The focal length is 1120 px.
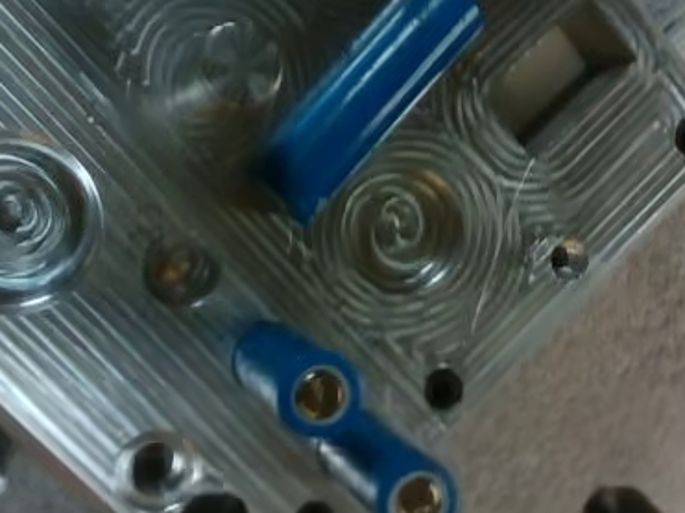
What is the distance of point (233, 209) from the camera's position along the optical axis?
0.861 ft

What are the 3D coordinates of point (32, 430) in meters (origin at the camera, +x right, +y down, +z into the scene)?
(-0.070, 0.039, 0.255)

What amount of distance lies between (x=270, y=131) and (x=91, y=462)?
0.086m

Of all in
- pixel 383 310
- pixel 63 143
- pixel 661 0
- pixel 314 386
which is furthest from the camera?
pixel 661 0

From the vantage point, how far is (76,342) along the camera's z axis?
10.05 inches

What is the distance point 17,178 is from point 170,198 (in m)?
0.034

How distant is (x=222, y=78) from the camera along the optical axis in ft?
0.849

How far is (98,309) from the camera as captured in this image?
0.256m

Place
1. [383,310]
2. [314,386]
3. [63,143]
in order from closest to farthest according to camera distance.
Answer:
[314,386]
[63,143]
[383,310]

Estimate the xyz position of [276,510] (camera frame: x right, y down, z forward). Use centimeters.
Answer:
(-1.6, 6.1, 27.1)

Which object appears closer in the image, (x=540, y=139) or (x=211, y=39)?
(x=211, y=39)

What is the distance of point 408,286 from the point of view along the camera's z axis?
0.277 meters

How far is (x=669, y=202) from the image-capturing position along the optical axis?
297mm

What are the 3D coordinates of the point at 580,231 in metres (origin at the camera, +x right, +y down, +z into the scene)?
(0.062, -0.006, 0.290)

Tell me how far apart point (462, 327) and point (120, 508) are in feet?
0.305

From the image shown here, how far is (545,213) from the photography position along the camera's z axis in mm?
286

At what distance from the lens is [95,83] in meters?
0.251

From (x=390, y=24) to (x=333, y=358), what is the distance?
0.078 metres

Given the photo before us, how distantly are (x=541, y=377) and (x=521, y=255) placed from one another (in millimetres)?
80

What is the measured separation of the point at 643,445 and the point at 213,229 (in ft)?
0.584

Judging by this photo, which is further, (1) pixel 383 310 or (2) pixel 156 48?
(1) pixel 383 310

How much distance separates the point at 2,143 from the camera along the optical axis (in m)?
0.248

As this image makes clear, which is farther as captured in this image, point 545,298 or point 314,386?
point 545,298
